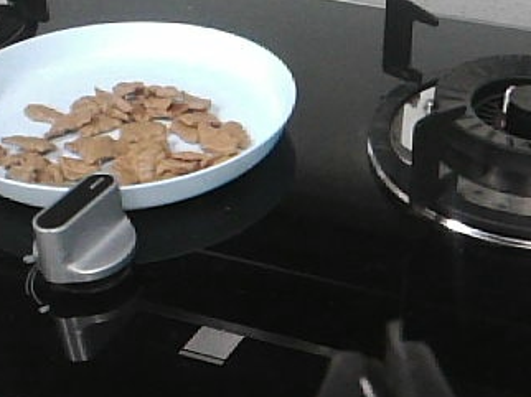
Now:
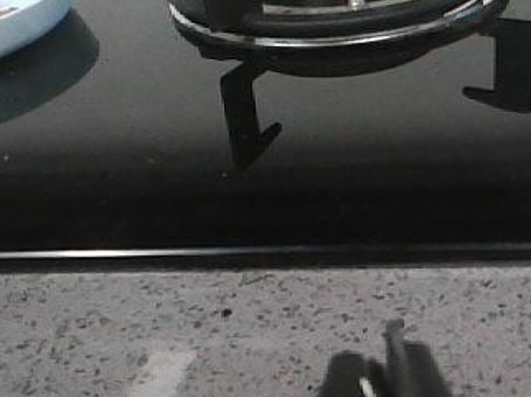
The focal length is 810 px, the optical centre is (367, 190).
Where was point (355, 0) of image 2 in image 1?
out of view
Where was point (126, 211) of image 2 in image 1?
out of view
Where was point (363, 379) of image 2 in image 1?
on the gripper
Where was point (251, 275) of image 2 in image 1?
out of view
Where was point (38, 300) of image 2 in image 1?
out of view
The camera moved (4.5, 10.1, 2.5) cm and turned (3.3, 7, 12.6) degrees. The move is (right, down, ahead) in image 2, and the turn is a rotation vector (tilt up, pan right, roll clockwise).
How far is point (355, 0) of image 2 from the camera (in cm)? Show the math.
In image 1: out of view, so can't triangulate
Depth by eye ~ 37.5 cm
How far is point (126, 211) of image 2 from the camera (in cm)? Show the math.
In image 1: out of view, so can't triangulate
Depth by eye ~ 25.4 cm
